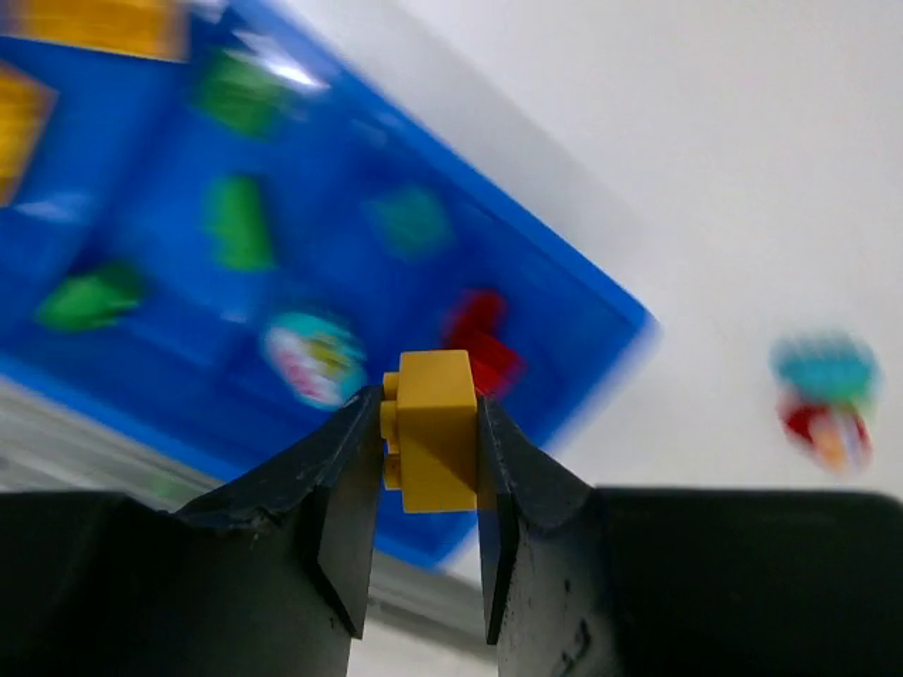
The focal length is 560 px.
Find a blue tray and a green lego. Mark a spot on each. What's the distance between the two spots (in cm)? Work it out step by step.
Blue tray: at (179, 377), depth ≈ 32.0 cm
Green lego: at (92, 299), depth ≈ 29.4 cm
Difference across the image ≈ 5.5 cm
Depth difference = 32.0 − 29.4 = 2.6 cm
Straight-line distance = √(difference across the image² + depth difference²) = √(5.5² + 2.6²) = 6.1 cm
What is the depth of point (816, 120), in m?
0.364
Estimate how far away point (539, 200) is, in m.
0.346
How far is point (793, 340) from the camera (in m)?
0.432
